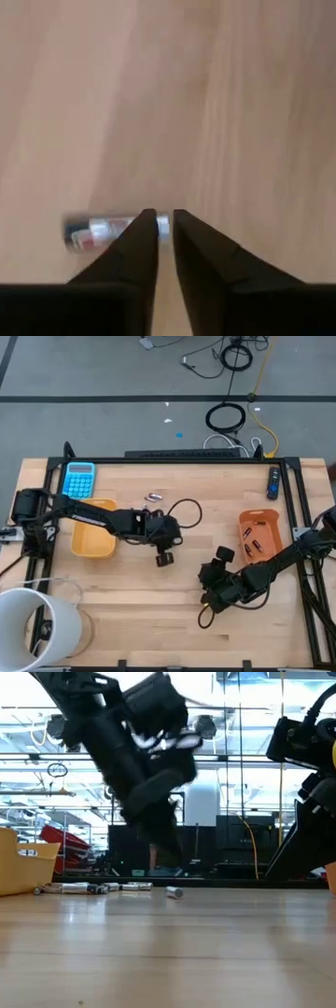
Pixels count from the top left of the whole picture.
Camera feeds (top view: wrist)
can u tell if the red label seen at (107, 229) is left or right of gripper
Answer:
Left.
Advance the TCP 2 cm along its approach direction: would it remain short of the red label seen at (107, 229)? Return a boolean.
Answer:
True
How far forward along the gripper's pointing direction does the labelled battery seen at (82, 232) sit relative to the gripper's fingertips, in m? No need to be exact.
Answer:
0.04 m.
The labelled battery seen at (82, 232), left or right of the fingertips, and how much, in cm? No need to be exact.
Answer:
Left by 4 cm.
